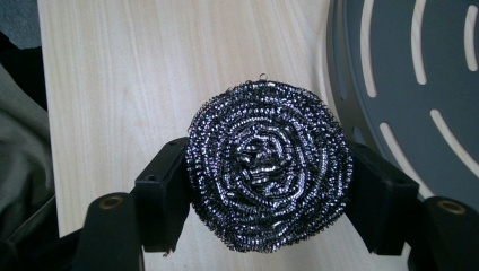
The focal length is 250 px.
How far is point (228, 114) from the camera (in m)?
0.080
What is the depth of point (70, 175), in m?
0.198
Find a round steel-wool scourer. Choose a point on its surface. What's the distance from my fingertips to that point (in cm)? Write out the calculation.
Where the fingertips would meet: pixel (258, 154), depth ≈ 11.2 cm
Round steel-wool scourer: pixel (270, 160), depth ≈ 7.7 cm
Forward = object depth - fingertip depth = 7.7 - 11.2 = -3.5 cm
Right of the fingertips ≈ 0.1 cm
Down from the fingertips ≈ 0.0 cm
Straight-line distance = √(forward² + right² + down²) = √((-3.5)² + 0.1² + 0.0²) = 3.5 cm
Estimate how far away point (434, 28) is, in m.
0.195
